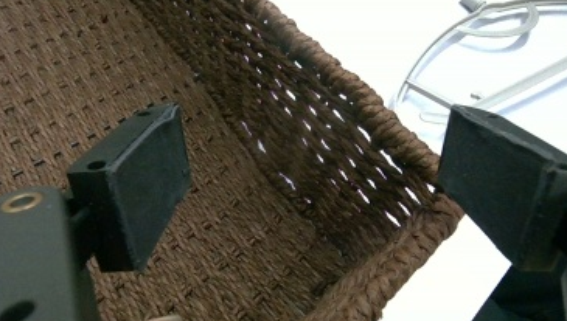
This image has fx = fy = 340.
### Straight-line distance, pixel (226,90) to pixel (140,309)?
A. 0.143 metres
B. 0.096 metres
A

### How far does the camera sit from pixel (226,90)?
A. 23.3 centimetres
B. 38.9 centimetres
A

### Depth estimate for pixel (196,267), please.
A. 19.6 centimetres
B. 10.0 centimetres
A

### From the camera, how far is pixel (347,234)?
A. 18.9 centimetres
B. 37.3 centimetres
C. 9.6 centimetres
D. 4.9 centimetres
A

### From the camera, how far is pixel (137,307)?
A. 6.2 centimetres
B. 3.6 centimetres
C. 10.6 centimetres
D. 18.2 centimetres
D

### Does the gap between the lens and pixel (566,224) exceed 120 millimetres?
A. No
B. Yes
A

